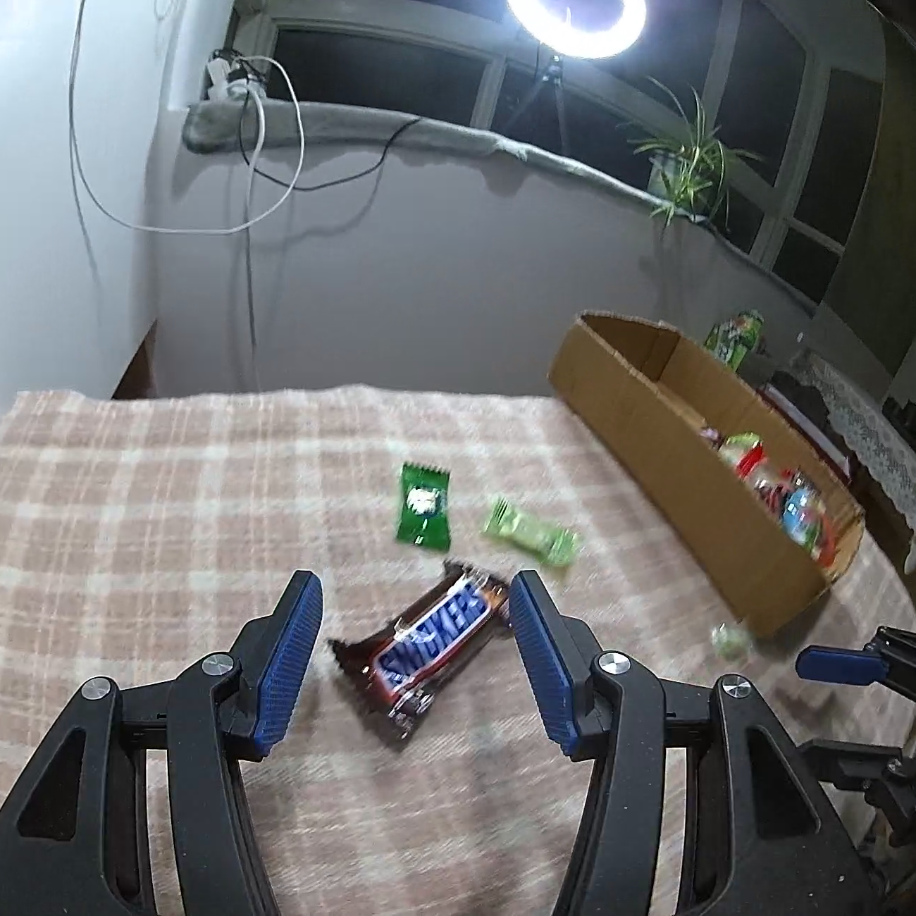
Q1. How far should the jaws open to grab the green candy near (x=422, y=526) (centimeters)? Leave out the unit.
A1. 2.2

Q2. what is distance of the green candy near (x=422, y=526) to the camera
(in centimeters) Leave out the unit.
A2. 19.3

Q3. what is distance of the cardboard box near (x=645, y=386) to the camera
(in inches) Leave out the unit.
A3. 9.1

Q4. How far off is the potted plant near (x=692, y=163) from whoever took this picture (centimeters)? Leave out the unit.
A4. 49.0

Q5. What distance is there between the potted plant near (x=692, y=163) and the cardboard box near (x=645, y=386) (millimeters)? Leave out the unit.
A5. 632

